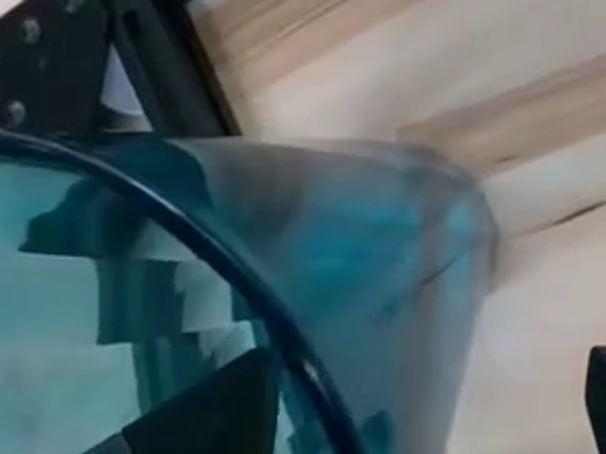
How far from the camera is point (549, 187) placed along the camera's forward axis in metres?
0.195

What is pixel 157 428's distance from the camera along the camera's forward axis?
0.247ft

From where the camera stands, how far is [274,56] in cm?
22.4

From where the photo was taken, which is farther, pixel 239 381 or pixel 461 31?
pixel 461 31

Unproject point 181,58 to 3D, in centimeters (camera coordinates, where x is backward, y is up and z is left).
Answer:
(-22.2, 5.4, 3.8)

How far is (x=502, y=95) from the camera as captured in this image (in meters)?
0.196

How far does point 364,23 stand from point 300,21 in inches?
0.85

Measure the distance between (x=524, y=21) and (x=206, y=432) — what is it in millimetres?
160

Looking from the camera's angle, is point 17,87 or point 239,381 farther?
point 17,87

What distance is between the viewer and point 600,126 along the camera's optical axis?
18.6 centimetres

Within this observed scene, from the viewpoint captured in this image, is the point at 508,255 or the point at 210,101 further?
the point at 210,101

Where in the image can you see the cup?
[27, 362]

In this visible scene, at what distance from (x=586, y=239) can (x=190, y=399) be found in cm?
14.9

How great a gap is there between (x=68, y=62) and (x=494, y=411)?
7.19 inches

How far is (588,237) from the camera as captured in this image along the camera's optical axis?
0.193 metres

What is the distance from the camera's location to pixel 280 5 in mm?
219

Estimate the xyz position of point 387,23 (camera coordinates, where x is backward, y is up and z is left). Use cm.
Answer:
(-20.6, 6.2, -2.6)

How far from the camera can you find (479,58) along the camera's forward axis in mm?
197
